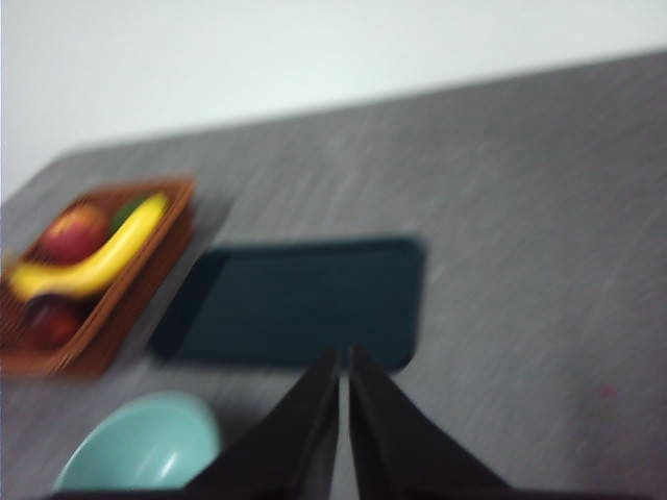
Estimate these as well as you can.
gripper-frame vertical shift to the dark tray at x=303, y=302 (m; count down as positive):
+0.14
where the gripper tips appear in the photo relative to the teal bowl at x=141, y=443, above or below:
above
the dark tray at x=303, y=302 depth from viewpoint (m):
0.46
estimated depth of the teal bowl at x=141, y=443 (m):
0.35
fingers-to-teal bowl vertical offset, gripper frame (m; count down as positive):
+0.19
